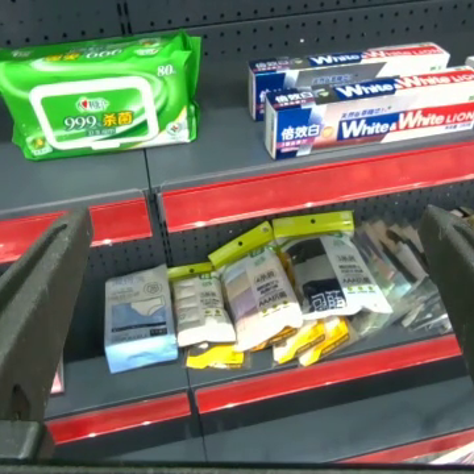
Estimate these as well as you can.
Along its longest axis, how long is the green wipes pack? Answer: It's about 183mm long.
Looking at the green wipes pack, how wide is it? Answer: Around 109mm, I'd say.
